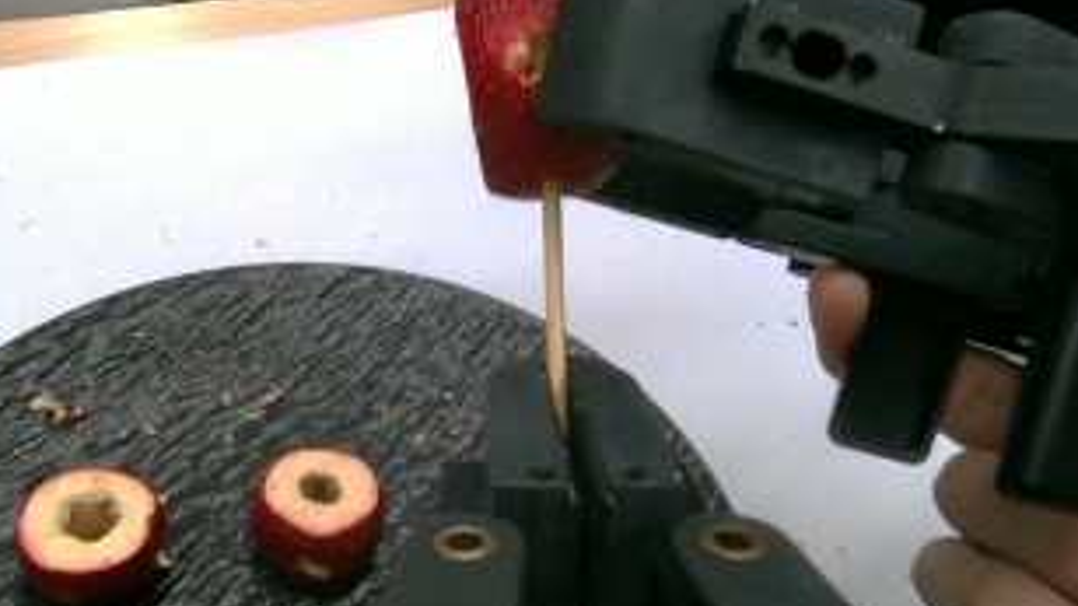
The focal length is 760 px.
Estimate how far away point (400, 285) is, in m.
0.24
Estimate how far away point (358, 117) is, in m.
0.36
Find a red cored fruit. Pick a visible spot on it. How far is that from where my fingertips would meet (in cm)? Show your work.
Where the fingertips would meet: at (541, 429), depth ≈ 11.4 cm
Red cored fruit: at (320, 492), depth ≈ 18.1 cm
Forward = object depth − fingertip depth = 18.1 − 11.4 = 6.7 cm
Right of the fingertips ≈ -4.7 cm
Down from the fingertips ≈ 2.0 cm
Straight-line distance = √(forward² + right² + down²) = √(6.7² + (-4.7)² + 2.0²) = 8.4 cm
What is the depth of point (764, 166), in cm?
9.1
